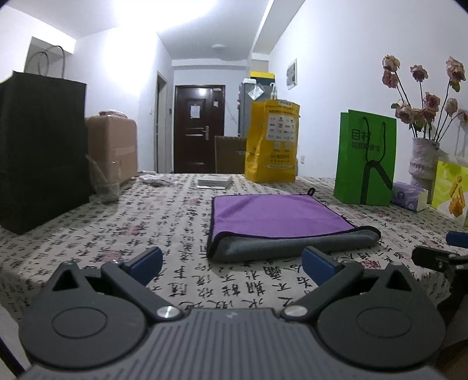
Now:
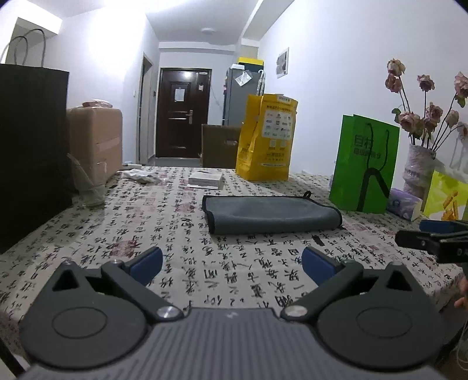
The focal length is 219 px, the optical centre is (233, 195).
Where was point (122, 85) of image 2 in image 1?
[138, 102]
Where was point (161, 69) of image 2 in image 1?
[176, 87]
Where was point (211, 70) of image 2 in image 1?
[224, 86]
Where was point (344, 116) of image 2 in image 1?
[342, 113]
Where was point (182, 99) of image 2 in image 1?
[198, 116]
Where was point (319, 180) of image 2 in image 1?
[326, 181]
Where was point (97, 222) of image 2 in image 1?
[110, 213]
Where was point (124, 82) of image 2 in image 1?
[139, 100]
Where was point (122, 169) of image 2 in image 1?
[137, 176]
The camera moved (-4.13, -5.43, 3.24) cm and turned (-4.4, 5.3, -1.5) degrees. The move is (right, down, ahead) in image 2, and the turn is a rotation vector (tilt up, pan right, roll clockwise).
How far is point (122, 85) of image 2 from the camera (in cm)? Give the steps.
Match in image 1: (138, 102)
Lens distortion: too large to triangulate
Depth by eye ≈ 233.0 cm
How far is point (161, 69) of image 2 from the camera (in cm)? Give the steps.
Match in image 1: (176, 87)
Lens distortion: too large to triangulate
Depth by eye ≈ 410.0 cm
